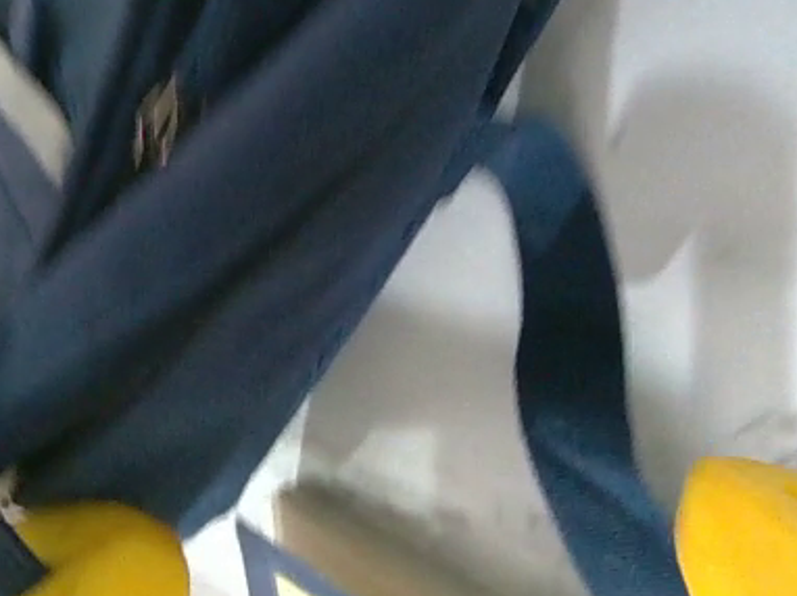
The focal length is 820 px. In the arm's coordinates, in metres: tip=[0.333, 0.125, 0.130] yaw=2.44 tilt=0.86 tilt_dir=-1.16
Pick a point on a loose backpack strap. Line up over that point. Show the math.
Loose backpack strap: at (566, 363)
Where the gripper would land: (688, 317)
Gap right in the image ≈ -0.023 m
Gap up in the image ≈ -0.013 m
Image right, in the arm's axes = (cos(yaw), sin(yaw)) = (cos(2.44), sin(2.44)) = (-0.764, 0.645)
Image up, in the arm's axes = (-sin(yaw), cos(yaw)) = (-0.645, -0.764)
Move = gap right × image right + gap up × image up = -0.023 × (-0.764, 0.645) + (-0.013) × (-0.645, -0.764) = (0.026, -0.005) m
New position = tip + move = (0.333, 0.125) + (0.026, -0.005) = (0.359, 0.120) m
Distance to move = √(0.026² + (-0.005)²) = 0.026 m
Lined up before moving (within 0.02 m)? 0.026 ≥ 0.02, so no
